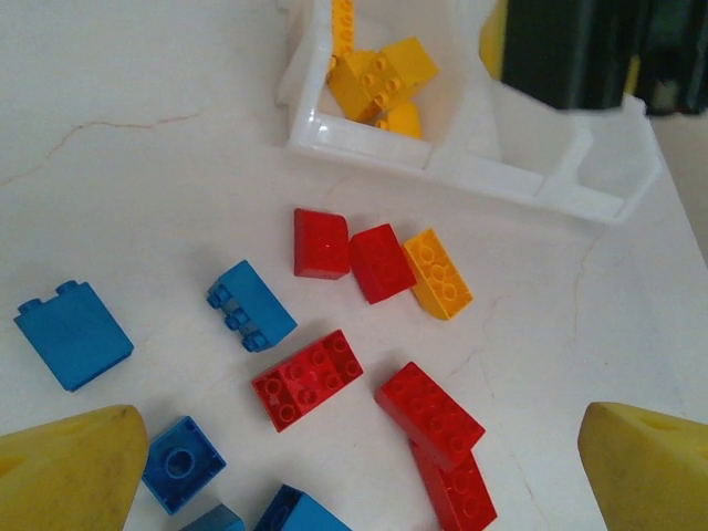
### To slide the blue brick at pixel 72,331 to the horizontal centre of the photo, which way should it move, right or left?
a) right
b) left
a

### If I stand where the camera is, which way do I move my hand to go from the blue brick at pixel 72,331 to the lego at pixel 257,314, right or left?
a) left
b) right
b

